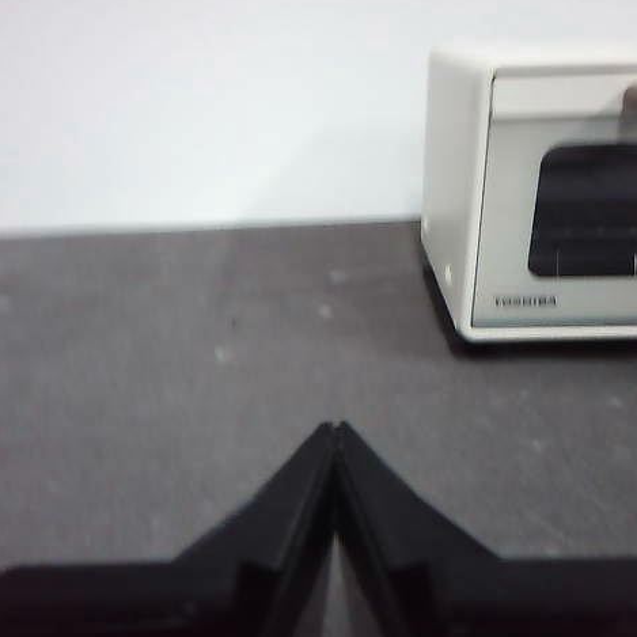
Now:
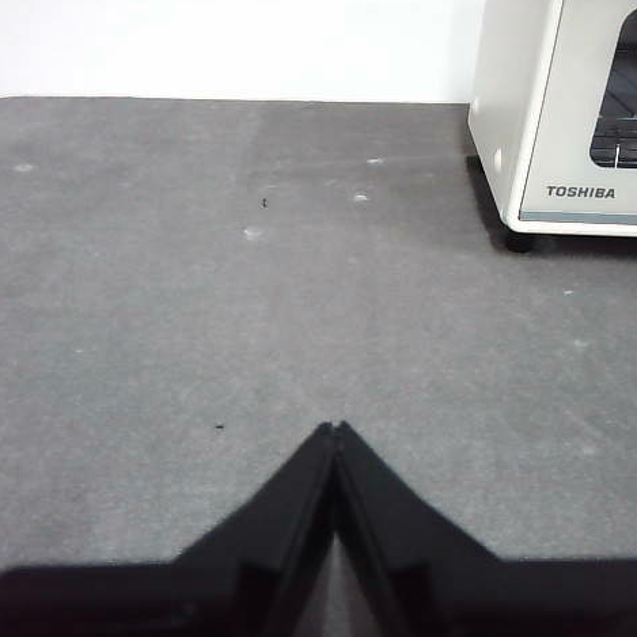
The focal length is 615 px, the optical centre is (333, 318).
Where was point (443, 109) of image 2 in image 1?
[398, 226]
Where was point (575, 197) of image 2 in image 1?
[520, 305]
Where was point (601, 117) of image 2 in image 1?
[534, 235]
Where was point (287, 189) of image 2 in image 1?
[255, 308]
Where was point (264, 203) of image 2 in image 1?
[233, 323]
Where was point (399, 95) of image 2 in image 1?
[358, 215]
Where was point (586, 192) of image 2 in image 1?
[529, 300]
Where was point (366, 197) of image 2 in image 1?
[330, 312]
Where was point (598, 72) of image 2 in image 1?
[526, 198]
